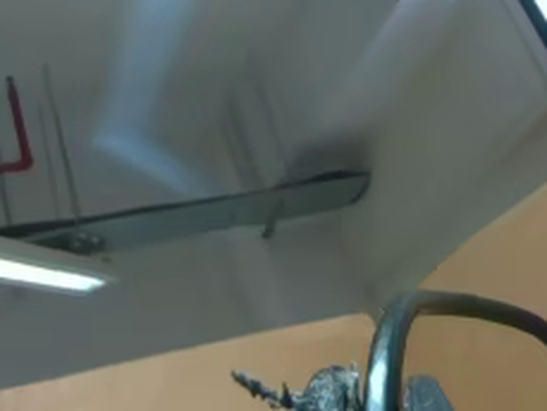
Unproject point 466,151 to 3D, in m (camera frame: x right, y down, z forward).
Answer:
(1.013, -0.277, 3.929)

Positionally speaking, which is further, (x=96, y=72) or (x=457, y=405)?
(x=96, y=72)

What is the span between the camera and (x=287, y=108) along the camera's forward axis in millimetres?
4664

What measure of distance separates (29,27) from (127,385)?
9.777 feet

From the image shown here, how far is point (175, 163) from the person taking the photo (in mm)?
5148

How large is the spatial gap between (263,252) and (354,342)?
4097mm

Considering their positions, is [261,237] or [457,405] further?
[261,237]

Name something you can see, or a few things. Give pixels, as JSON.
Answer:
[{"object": "black cord", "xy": [517, 319]}]

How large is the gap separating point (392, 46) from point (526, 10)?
0.723 meters

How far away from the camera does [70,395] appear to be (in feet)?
3.615

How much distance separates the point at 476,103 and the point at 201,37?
1.539 m

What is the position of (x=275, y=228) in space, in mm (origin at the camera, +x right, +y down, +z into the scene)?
(42, 147, 5426)

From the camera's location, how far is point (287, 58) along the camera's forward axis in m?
4.527

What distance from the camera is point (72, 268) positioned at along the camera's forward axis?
409.9 cm

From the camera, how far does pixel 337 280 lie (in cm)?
538.6

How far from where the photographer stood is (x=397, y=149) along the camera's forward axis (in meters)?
4.532

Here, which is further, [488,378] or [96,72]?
[96,72]

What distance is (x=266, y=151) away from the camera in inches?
198.76
